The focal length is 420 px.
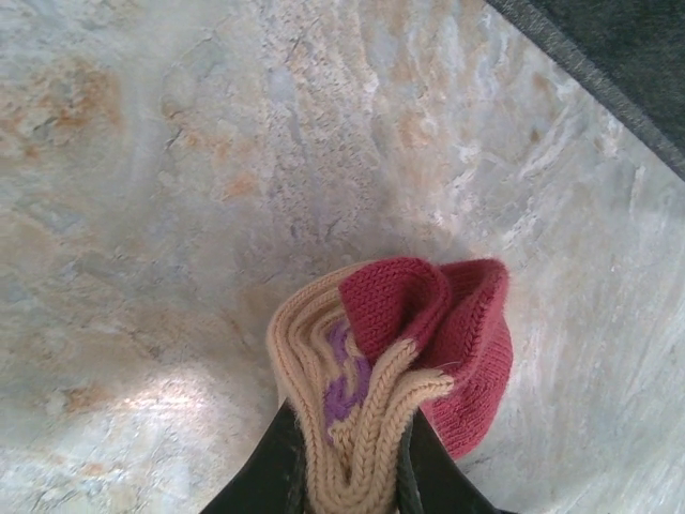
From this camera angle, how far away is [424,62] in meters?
0.114

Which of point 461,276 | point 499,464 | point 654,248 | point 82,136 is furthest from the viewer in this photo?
point 654,248

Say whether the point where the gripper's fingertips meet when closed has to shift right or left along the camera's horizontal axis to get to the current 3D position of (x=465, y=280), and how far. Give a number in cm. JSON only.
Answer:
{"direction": "right", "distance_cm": 3.3}

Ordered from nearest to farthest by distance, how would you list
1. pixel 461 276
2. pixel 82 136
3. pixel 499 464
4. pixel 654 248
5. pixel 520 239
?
pixel 82 136, pixel 461 276, pixel 520 239, pixel 499 464, pixel 654 248

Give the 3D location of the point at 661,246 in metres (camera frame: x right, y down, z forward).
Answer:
(0.167, -0.006, 0.216)

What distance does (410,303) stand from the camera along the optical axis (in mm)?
101

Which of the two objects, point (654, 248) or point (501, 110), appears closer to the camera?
point (501, 110)

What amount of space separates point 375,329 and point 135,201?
2.29 inches

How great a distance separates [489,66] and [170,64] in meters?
0.092

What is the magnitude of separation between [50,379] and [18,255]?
0.090ft

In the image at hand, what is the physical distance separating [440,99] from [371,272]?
58mm

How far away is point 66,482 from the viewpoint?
0.095 metres

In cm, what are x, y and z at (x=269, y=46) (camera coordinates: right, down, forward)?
(-1.6, -4.7, 9.3)

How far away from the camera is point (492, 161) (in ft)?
0.451

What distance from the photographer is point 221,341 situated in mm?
105

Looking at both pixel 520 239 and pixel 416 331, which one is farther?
pixel 520 239

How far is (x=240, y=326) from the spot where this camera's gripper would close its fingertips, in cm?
3.3

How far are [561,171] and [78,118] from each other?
0.155 meters

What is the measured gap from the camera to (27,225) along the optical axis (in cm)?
7.9

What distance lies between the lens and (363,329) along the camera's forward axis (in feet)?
0.309

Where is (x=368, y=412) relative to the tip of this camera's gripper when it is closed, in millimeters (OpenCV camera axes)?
(4, -5, -18)

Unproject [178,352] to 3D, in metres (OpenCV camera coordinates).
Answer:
(-0.039, 0.023, 0.101)

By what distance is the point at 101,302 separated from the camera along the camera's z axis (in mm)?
89

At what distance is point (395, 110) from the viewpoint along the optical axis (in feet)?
0.373

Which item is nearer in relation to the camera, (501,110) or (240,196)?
(240,196)

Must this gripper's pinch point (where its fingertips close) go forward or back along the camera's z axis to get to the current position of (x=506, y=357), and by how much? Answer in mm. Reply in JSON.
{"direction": "forward", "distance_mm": 44}

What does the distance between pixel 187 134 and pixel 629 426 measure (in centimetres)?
30.1
